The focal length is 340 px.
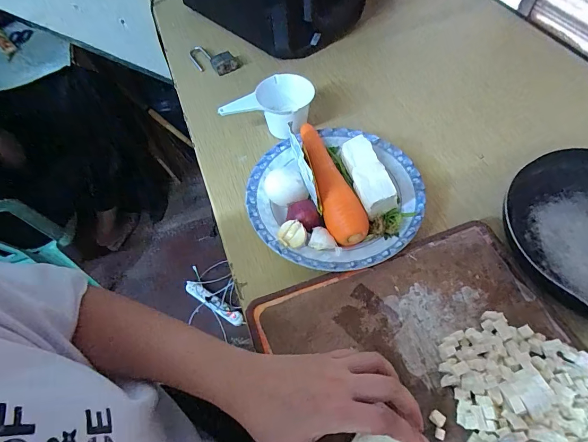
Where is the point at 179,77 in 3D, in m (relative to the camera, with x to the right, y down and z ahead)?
(-0.359, -0.449, 1.081)

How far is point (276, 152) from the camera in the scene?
48.5cm

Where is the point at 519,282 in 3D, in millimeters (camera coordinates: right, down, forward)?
(245, 66, 373)

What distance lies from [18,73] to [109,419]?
4.853 ft

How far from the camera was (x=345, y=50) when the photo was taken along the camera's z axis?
0.650m

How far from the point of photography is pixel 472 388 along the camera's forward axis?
0.998 feet

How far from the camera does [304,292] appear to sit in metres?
0.375

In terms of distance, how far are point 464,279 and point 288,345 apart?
20.3cm

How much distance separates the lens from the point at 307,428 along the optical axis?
26.6cm

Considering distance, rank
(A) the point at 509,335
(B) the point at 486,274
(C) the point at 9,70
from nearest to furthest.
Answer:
(A) the point at 509,335 → (B) the point at 486,274 → (C) the point at 9,70

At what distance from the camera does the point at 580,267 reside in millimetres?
392

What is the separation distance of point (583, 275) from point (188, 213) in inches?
61.40

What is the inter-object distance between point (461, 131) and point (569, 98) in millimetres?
184

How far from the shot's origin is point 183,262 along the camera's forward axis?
1.644 m

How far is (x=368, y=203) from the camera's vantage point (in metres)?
0.391

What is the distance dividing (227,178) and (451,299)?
13.07 inches

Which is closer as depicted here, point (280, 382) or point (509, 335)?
point (280, 382)

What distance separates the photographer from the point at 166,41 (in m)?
0.934

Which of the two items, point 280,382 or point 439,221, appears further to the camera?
point 439,221

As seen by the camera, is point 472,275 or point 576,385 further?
point 472,275

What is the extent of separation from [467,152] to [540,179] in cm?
9.8

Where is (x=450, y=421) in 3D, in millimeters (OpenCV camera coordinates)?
(139, 178, 306)

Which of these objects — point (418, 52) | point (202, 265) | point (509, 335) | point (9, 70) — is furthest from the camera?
point (202, 265)
